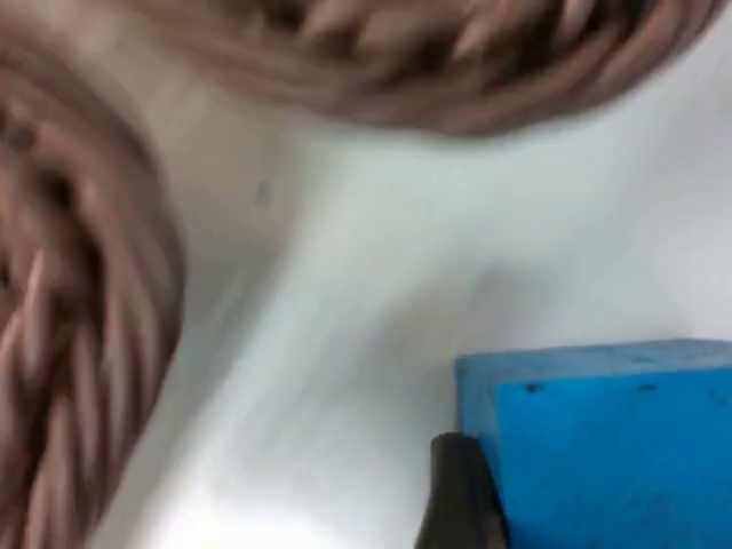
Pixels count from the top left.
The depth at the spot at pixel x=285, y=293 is 14.4cm.
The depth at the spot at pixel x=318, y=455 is 14.5cm.
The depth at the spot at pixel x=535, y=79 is 13.5cm.
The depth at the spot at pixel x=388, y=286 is 14.3cm.
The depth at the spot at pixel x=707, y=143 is 14.2cm.
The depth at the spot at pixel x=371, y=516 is 14.5cm.
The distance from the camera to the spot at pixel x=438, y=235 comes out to 14.3cm.
